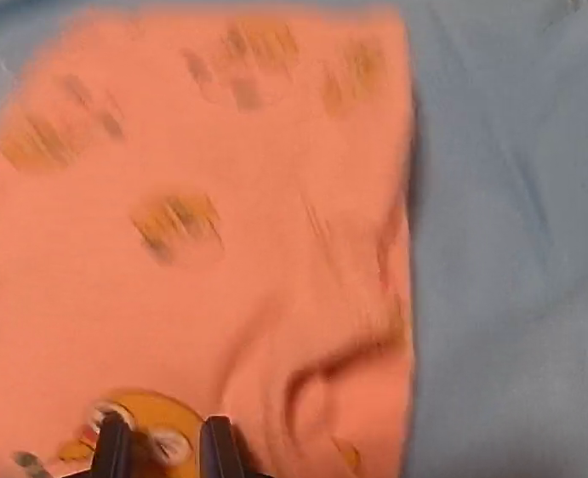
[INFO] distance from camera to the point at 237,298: 13.1 centimetres
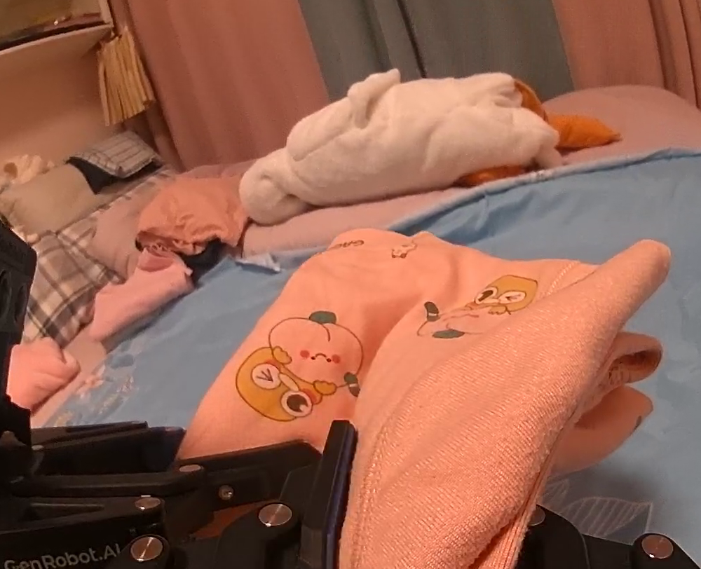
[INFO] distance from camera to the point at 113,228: 110.9 centimetres
